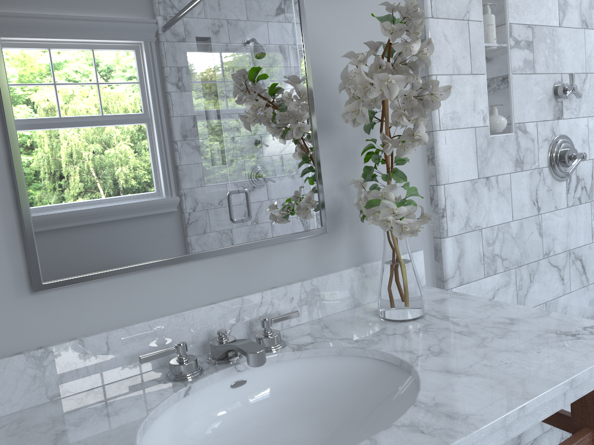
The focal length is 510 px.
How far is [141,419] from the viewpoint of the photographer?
903mm

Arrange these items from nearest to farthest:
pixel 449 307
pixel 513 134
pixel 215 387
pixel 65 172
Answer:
1. pixel 65 172
2. pixel 215 387
3. pixel 449 307
4. pixel 513 134

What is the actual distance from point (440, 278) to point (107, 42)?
113 centimetres

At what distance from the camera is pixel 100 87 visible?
1033 mm

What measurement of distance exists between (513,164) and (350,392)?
11.7ft

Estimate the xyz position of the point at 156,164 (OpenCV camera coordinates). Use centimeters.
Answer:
(-30, -12, 110)

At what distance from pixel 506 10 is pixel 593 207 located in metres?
1.88

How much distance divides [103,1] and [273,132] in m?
0.46

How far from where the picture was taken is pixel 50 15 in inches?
38.5

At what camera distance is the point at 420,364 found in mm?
1007

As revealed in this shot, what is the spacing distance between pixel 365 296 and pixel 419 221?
401 mm

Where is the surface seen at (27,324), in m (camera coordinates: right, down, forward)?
(-0.53, 0.20, 1.01)

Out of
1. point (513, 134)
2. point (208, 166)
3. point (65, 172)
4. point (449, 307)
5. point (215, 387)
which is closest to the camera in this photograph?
point (65, 172)

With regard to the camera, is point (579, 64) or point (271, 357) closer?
point (271, 357)

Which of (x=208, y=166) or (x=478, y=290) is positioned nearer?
(x=208, y=166)

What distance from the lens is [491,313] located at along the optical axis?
1.25 metres

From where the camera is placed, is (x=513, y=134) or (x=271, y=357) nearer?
(x=271, y=357)

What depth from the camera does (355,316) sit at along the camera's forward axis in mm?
1339

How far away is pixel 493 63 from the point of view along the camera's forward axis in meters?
4.52

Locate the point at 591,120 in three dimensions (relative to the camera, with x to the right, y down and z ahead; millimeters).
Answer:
(2346, -816, 4099)

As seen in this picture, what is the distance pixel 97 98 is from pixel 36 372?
55cm

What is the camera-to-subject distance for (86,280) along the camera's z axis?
1033mm

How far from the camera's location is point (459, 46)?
15.1 feet
